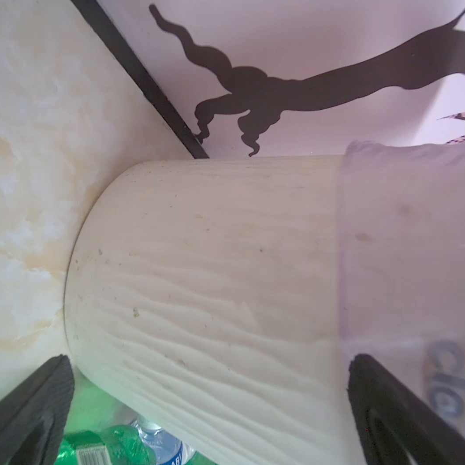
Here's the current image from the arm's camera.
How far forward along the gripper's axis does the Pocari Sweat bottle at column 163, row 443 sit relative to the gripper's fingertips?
3.8 inches
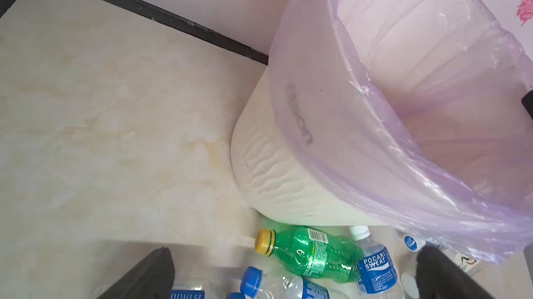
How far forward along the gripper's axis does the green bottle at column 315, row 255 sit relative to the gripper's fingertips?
6.9 inches
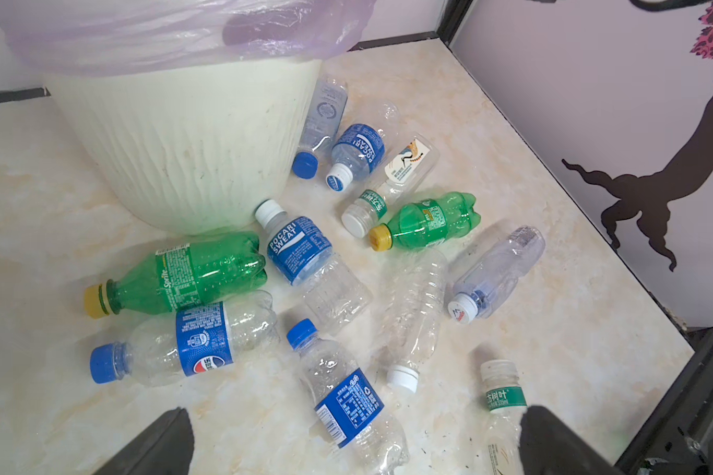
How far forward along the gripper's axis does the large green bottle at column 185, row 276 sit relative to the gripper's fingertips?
8.6 inches
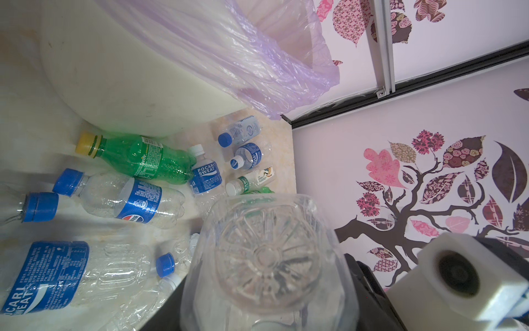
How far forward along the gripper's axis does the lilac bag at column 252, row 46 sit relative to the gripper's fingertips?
3.4 inches
